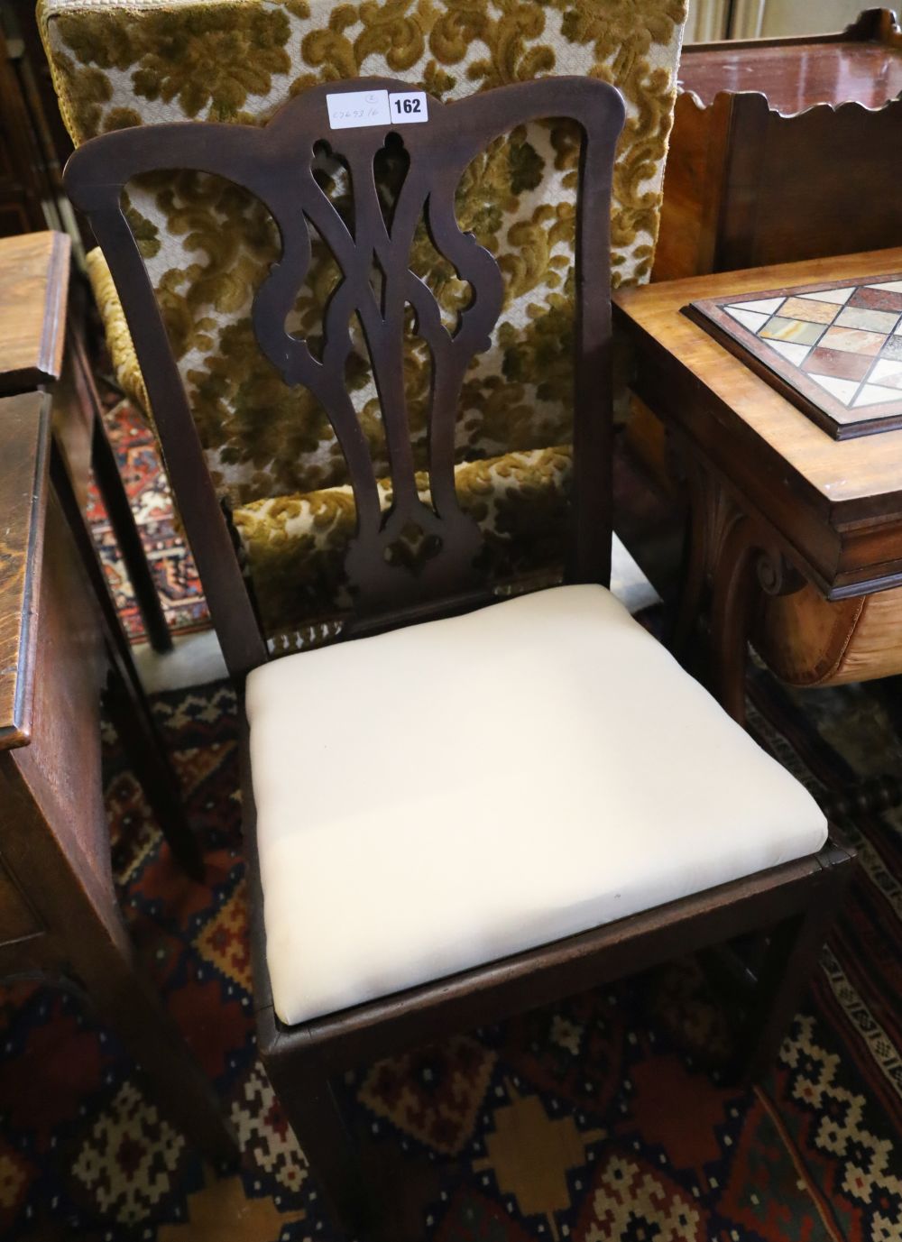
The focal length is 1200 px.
Input: Can you estimate how far the velvet seat cushion @ (494, 795) is from the chippendale style chair @ (440, 685)?
[A] 22.0 cm
[B] 13.9 cm
Output: B
Input: What size is the velvet seat cushion @ (494, 795) along its longest edge?
[A] 26.9 cm
[B] 41.5 cm
Output: B
